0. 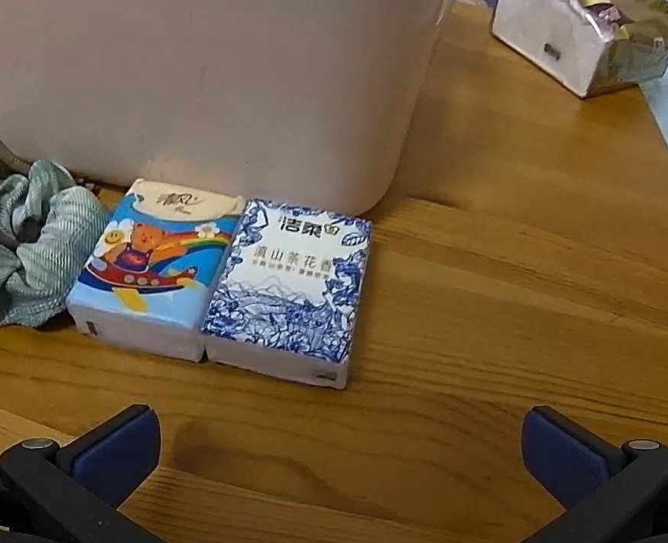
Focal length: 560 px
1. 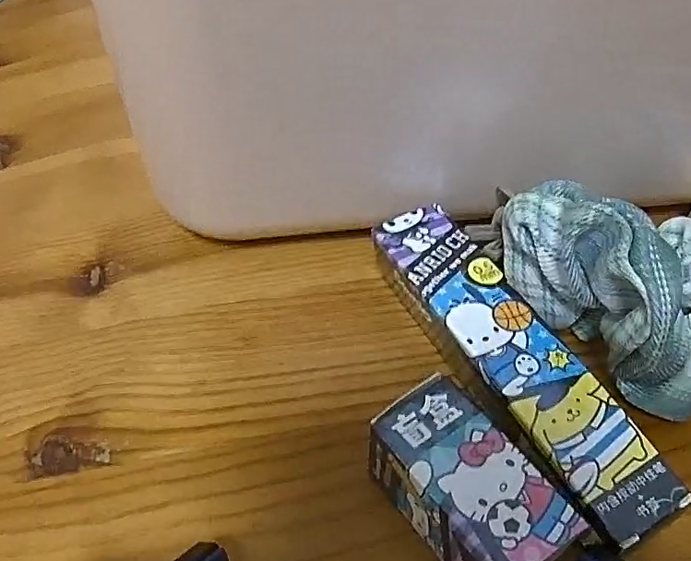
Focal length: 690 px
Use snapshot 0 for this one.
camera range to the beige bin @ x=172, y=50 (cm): 16.8
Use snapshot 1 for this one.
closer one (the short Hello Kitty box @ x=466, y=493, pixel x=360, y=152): short Hello Kitty box @ x=466, y=493
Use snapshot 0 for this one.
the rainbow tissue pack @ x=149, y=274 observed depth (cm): 18.4
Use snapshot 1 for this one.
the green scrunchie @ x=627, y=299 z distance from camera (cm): 16.1
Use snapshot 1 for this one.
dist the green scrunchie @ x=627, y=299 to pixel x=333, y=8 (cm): 10.0
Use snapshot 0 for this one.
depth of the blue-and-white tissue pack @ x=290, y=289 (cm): 18.6
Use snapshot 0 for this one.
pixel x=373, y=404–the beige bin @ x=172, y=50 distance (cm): 13.4
